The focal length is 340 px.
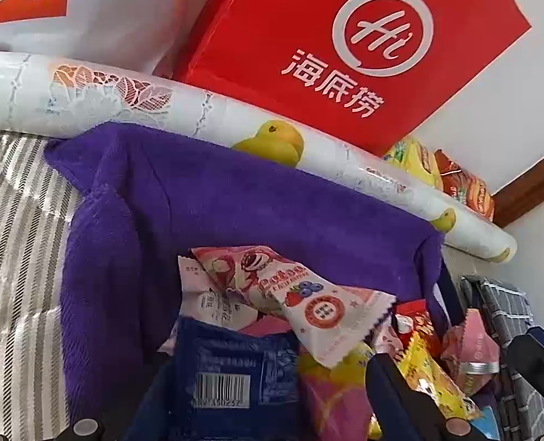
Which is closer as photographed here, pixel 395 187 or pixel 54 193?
pixel 54 193

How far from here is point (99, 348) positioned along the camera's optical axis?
0.11 m

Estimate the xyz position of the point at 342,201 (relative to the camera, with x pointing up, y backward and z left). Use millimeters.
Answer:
(17, -292, -60)

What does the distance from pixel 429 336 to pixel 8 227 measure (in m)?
0.32

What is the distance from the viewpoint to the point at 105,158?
0.17 meters

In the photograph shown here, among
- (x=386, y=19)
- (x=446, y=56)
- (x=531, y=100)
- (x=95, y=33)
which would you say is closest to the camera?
(x=95, y=33)

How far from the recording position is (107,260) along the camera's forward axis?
0.14m

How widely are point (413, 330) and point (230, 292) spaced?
0.553 ft

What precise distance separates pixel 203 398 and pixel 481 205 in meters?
0.59

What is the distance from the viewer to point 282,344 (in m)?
0.13

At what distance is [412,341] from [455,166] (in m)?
0.41

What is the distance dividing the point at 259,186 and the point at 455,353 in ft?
0.66

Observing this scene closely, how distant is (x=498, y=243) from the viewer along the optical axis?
47.6 cm

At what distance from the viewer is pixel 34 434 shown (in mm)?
104

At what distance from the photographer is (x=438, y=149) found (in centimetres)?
52.5

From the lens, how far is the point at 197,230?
0.712 ft

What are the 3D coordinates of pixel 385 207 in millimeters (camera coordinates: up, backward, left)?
(14, -318, -108)

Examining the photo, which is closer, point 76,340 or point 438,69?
point 76,340

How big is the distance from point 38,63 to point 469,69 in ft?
1.12

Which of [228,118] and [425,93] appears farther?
[425,93]

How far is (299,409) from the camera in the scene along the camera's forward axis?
0.410 feet

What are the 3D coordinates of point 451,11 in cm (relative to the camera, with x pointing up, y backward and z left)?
(17.5, -21.1, -14.1)

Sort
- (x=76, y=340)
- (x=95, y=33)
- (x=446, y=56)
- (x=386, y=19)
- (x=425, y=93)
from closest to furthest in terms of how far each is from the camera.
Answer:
(x=76, y=340) → (x=95, y=33) → (x=386, y=19) → (x=446, y=56) → (x=425, y=93)
